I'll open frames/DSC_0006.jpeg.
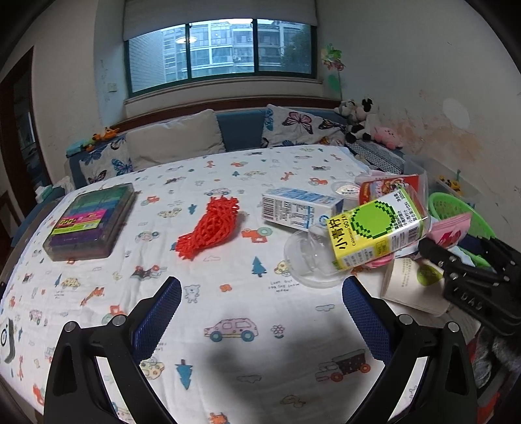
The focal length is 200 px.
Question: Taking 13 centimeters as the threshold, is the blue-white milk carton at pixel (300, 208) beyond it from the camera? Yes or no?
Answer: Yes.

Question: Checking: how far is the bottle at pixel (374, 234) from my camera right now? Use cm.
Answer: 17.3

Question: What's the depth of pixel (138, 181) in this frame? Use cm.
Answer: 47.7

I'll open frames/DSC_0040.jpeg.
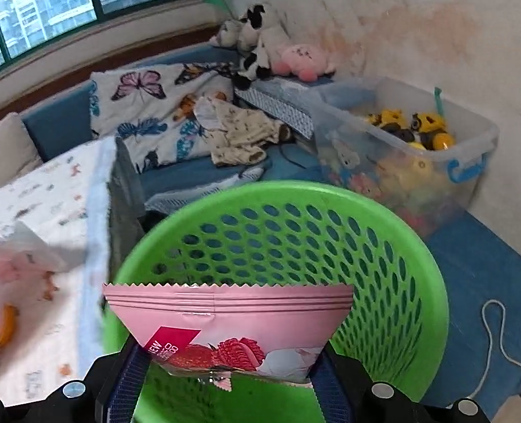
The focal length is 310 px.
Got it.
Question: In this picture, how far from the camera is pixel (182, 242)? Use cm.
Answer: 30.5

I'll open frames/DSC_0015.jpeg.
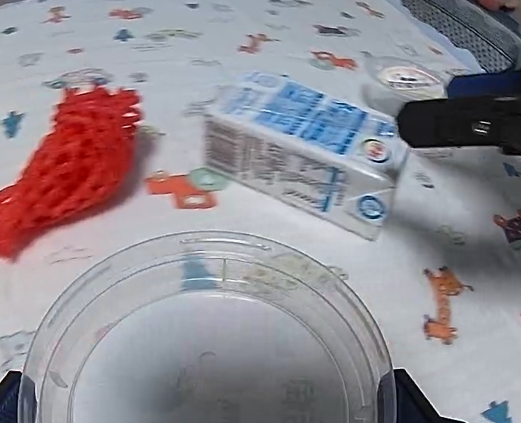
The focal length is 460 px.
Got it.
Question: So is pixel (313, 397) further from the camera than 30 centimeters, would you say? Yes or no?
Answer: No.

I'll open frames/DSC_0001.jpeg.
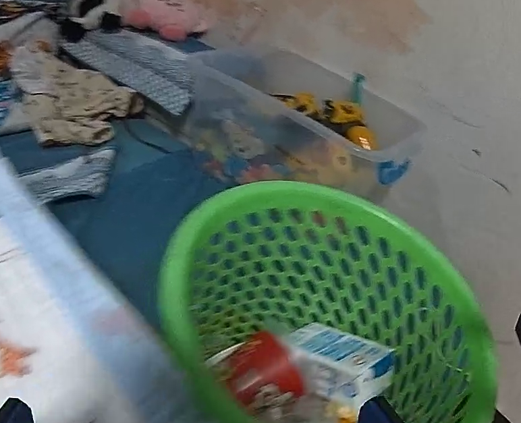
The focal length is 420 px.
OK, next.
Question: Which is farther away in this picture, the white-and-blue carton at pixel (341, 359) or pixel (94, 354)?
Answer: white-and-blue carton at pixel (341, 359)

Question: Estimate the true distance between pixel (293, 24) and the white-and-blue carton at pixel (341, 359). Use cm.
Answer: 83.4

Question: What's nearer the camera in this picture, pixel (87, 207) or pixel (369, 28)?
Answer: pixel (87, 207)

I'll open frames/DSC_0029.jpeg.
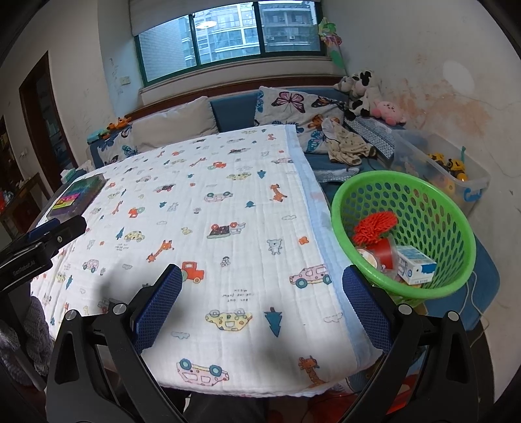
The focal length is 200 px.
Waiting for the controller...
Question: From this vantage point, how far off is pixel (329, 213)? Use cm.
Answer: 27.3

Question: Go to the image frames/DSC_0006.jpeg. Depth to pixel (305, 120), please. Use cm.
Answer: 117.3

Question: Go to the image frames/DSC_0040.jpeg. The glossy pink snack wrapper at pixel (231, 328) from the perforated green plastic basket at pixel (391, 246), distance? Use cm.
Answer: 22.6

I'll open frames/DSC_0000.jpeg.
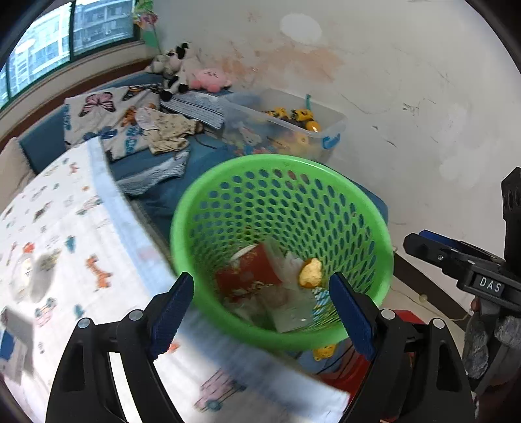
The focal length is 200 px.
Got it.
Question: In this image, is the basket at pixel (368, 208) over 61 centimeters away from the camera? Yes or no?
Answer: No.

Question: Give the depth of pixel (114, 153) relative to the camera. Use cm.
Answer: 73.6

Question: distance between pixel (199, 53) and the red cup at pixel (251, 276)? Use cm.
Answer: 128.1

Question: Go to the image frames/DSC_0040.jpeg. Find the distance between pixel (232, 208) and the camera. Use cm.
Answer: 32.6

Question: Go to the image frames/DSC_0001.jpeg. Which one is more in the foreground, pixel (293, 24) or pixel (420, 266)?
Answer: pixel (420, 266)

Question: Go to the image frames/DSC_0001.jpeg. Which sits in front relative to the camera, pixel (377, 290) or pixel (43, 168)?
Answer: pixel (377, 290)

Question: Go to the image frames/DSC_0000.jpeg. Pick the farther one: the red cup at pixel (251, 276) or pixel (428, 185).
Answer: pixel (428, 185)

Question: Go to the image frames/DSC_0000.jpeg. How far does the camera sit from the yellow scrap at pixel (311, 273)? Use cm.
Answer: 35.5

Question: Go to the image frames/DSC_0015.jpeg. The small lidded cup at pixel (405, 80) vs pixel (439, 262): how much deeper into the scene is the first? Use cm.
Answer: 10.2

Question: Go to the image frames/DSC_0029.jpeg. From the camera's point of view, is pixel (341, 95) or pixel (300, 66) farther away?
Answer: pixel (300, 66)

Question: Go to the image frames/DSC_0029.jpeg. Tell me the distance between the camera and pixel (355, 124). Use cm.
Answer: 111.5

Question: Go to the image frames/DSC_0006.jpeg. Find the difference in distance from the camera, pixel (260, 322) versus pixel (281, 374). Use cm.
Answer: 4.5

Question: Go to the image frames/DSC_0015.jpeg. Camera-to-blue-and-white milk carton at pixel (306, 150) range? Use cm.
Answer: 22.8

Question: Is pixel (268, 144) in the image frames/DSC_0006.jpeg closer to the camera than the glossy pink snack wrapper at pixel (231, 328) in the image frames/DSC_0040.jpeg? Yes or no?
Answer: No.

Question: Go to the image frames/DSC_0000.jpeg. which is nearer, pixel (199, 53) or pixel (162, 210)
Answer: pixel (162, 210)

